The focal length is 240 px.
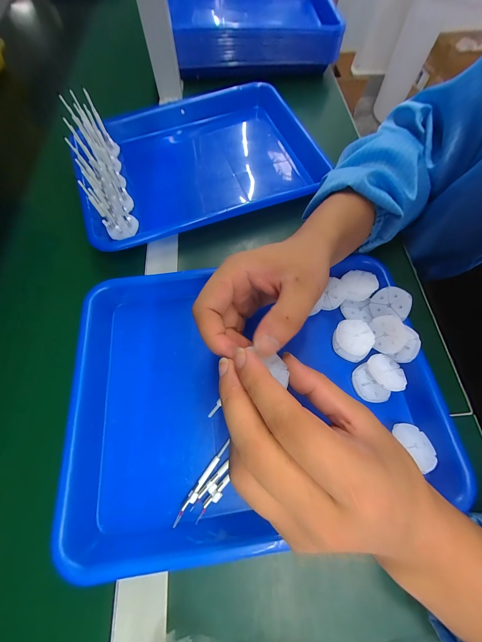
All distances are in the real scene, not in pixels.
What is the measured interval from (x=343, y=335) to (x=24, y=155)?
73.1cm

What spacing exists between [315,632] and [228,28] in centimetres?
74.0

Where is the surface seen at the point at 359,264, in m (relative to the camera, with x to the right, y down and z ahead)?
(0.137, -0.065, 0.272)

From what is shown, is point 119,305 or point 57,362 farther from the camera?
point 57,362

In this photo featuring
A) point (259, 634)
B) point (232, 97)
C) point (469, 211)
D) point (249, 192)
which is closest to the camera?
point (259, 634)

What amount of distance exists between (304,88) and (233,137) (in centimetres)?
22.3

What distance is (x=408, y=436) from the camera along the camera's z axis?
0.213 metres

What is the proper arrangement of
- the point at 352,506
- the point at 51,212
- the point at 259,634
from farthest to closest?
1. the point at 51,212
2. the point at 259,634
3. the point at 352,506

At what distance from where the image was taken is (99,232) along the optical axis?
11.61 inches

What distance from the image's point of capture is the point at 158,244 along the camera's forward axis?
301mm

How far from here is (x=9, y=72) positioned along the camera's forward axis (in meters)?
0.475

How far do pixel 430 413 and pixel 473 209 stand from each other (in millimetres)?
199

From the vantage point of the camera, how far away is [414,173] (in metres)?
0.233

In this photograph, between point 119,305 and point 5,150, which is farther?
point 5,150

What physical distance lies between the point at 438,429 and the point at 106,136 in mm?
542

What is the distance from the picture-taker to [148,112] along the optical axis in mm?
359

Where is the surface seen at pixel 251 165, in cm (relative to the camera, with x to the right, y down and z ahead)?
(1.6, -23.8, 36.0)

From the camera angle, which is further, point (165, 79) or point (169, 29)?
point (165, 79)

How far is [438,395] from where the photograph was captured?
0.742 ft

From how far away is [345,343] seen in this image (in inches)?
9.49

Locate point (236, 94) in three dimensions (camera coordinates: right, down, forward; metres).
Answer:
(-0.007, -0.370, 0.384)

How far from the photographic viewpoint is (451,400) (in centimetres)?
24.3

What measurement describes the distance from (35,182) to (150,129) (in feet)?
1.173
